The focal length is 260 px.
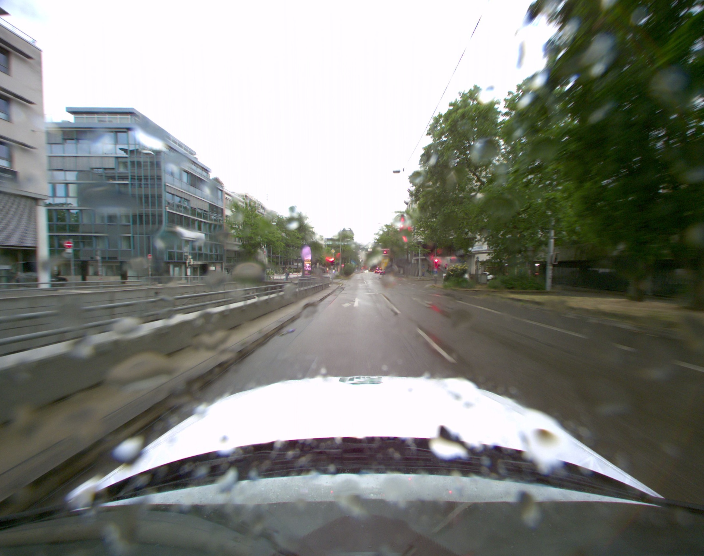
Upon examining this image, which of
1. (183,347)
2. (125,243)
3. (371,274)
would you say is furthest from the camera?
(371,274)

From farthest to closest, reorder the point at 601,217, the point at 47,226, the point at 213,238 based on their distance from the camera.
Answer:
1. the point at 213,238
2. the point at 47,226
3. the point at 601,217

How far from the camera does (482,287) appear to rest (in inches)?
972

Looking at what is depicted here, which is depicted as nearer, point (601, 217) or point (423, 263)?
point (601, 217)

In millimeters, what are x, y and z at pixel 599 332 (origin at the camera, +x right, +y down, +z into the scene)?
(6236, 1423, 6785)

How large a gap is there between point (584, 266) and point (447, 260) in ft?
75.7

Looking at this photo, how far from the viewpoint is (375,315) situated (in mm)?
9989

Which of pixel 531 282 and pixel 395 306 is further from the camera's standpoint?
pixel 531 282

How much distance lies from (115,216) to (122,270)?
9.84 m

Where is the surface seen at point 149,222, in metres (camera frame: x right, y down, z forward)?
(-24.79, -6.38, 31.50)

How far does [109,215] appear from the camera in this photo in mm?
35693

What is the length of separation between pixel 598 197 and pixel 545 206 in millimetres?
7085

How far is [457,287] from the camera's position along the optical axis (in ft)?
76.0

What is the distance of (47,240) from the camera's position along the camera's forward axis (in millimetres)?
19505

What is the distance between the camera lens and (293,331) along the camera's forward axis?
6971 millimetres

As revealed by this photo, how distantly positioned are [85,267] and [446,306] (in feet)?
139

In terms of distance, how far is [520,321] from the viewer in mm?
8523

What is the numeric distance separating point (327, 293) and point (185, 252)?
2166 centimetres

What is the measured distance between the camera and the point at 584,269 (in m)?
26.5

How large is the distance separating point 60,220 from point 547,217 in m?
56.9

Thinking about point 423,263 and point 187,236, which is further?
point 423,263

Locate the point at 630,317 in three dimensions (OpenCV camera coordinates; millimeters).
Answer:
(8228, 1206, 7916)

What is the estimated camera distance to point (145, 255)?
29367 mm
